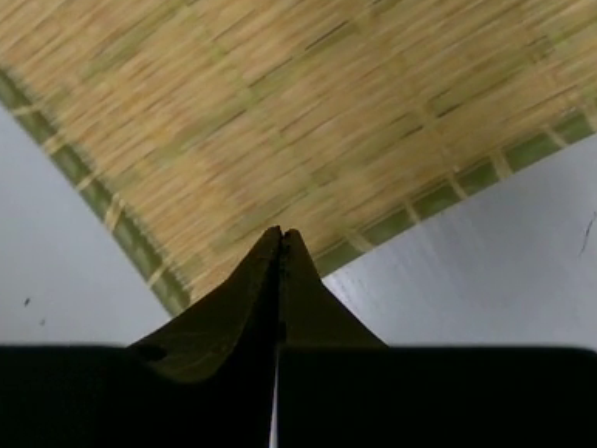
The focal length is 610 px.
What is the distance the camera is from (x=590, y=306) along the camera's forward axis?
21.8 cm

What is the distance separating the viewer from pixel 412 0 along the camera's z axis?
0.165 meters

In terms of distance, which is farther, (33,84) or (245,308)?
(33,84)

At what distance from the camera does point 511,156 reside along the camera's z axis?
0.603 feet

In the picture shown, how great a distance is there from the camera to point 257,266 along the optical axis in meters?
0.118

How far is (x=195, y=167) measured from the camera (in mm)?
194

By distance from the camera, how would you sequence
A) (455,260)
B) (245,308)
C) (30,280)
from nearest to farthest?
(245,308)
(455,260)
(30,280)

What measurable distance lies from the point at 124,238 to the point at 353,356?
0.176m

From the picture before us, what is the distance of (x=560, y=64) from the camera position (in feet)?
0.561

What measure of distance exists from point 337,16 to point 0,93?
10.5 cm

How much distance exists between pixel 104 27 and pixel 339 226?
9.5 centimetres

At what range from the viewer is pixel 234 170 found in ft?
0.636

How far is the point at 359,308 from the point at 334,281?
0.015 meters

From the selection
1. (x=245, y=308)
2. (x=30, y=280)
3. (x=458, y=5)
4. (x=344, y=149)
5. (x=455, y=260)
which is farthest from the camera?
(x=30, y=280)

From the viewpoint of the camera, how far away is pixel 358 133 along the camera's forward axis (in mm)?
186

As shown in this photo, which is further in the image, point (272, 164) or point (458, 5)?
point (272, 164)

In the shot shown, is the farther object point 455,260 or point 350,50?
point 455,260

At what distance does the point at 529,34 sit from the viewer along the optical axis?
0.549 feet

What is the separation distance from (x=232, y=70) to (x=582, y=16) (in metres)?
0.101

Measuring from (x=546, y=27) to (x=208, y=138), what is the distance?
0.346 feet

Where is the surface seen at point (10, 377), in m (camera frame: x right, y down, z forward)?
(-0.016, 0.008, 0.034)

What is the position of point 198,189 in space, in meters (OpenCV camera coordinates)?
(-0.032, -0.011, 0.197)

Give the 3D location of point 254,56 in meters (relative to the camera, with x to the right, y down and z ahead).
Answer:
(-0.013, -0.050, 0.177)
